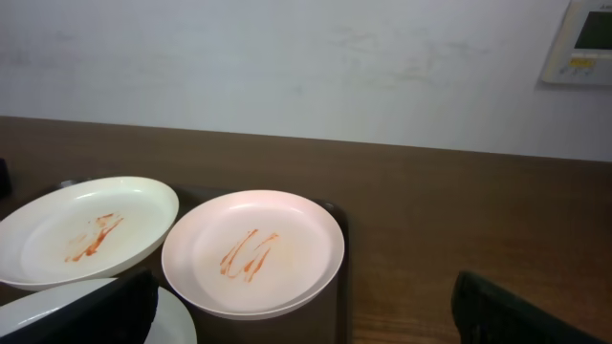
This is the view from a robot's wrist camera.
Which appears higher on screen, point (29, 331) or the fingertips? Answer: the fingertips
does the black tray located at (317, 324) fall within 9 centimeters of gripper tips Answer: no
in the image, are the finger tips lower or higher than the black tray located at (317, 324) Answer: higher
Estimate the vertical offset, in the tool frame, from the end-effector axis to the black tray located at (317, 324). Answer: down by 15.9 centimeters
